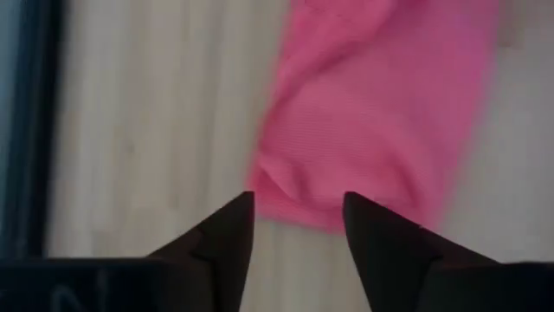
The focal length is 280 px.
what's the side-to-side gap from the fingers to the pink cloth located at x=385, y=61
Answer: right by 6.2 cm
What's the approach-axis offset to the pink cloth located at x=385, y=61 from the fingertips?
Answer: roughly 10.4 cm
